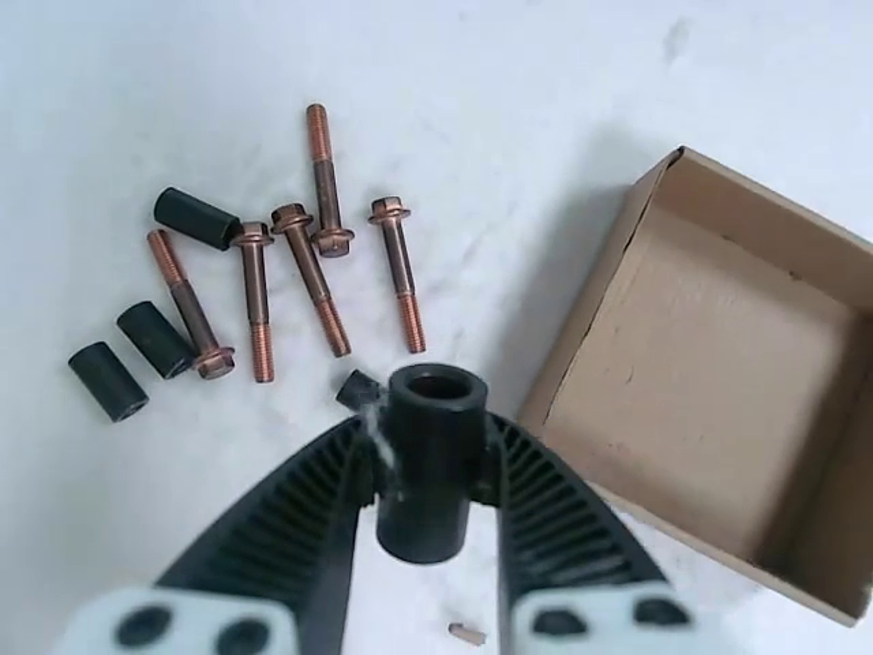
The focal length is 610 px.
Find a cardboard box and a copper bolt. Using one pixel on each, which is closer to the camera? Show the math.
Cardboard box: at (704, 385), depth ≈ 30.4 cm
Copper bolt: at (213, 362), depth ≈ 27.4 cm
Compare the depths: 27.4 < 30.4
Answer: copper bolt
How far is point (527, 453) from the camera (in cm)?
11.3
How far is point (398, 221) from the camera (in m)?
0.288
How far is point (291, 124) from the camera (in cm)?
29.6
